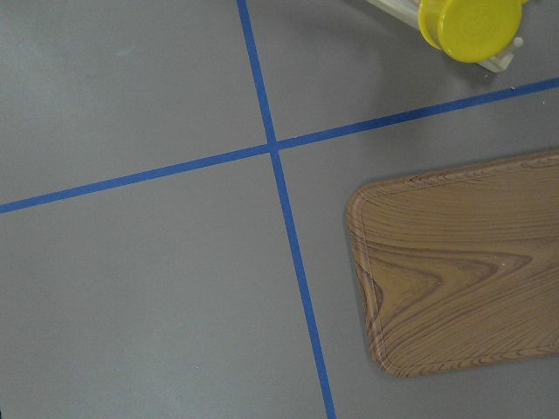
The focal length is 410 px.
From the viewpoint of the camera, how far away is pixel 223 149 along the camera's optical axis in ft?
1.517

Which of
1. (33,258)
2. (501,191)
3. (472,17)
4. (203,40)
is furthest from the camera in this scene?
(33,258)

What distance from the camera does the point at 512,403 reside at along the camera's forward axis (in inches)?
17.93

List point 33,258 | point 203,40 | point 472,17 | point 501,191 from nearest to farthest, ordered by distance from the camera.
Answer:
point 472,17, point 501,191, point 203,40, point 33,258

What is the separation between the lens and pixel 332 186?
0.456m

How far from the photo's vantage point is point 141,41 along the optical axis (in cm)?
46.2

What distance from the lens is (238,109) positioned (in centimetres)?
45.8

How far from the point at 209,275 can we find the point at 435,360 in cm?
27.0

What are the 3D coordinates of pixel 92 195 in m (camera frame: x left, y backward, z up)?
(0.221, -0.477, 0.019)

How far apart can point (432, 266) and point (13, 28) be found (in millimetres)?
552

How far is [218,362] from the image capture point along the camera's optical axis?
0.478m

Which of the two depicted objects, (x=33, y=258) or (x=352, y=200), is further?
(x=33, y=258)

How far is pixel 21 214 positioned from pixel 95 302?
0.139 m

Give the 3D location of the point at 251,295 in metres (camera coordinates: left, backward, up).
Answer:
(0.032, -0.470, -0.098)

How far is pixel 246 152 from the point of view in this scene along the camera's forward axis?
461 millimetres

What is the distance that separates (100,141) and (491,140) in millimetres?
441

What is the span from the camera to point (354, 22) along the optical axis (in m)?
0.443

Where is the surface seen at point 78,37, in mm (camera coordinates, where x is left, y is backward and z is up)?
(233, -467, 202)

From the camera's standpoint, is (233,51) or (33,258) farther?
(33,258)

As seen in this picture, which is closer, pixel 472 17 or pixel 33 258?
pixel 472 17

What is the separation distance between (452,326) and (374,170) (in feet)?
0.625

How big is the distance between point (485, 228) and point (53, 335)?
20.27 inches

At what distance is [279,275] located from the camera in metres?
0.467
